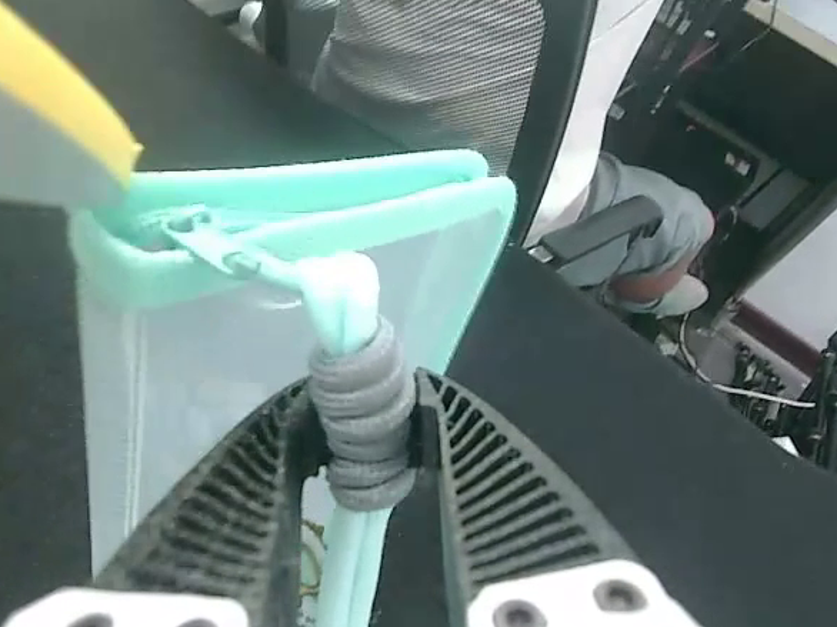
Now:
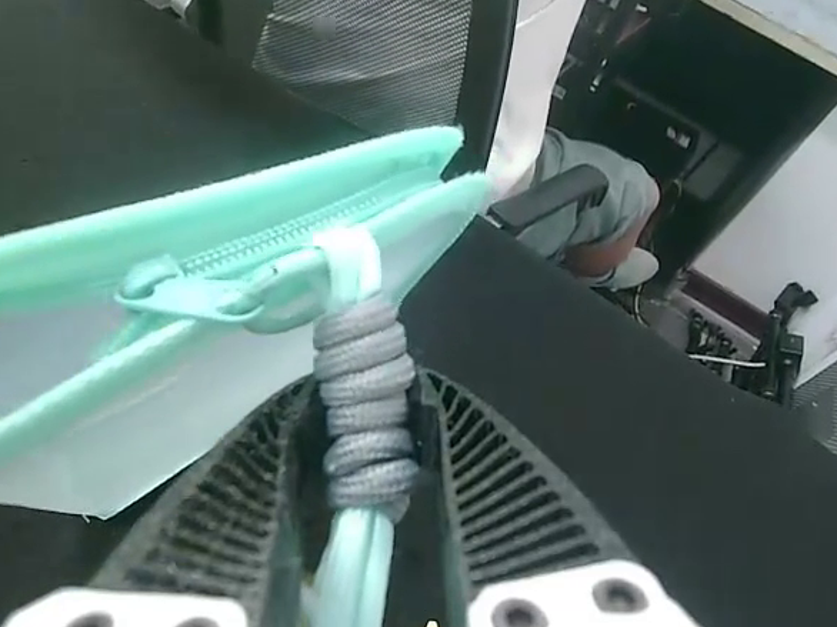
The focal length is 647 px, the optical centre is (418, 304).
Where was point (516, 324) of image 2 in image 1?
[560, 376]
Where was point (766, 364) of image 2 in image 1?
[815, 405]
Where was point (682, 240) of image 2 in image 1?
[733, 269]
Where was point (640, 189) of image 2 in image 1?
[695, 220]
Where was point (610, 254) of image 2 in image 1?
[659, 283]
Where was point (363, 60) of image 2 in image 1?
[418, 81]
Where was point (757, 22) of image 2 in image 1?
[829, 52]
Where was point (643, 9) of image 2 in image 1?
[711, 34]
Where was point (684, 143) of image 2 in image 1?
[743, 170]
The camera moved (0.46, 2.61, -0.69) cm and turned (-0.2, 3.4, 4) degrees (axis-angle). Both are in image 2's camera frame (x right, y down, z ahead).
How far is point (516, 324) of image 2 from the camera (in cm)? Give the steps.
In image 1: (560, 376)
Lens distortion: small
Corrected for the turn = (560, 376) rotated by (0.2, -3.4, -4) degrees = (525, 364)
Shift in y = 364 - 324 = 40 px
Pixels from centre = 364 - 304 = 60 px
Depth = (focal length · move down - pixels from centre · move ahead) / shift = (647 · 2.61 - 60 · (-0.69)) / 40 = (1688.67 - (-41.4)) / 40 = 1730.07 / 40 = 43.3 cm
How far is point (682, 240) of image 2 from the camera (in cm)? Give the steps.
In image 1: (733, 269)
Lens distortion: small
Corrected for the turn = (733, 269) rotated by (0.2, -3.4, -4) degrees = (684, 248)
Shift in y = 248 - 240 = 8 px, too small to triangulate
Depth by eye ≈ 217.8 cm
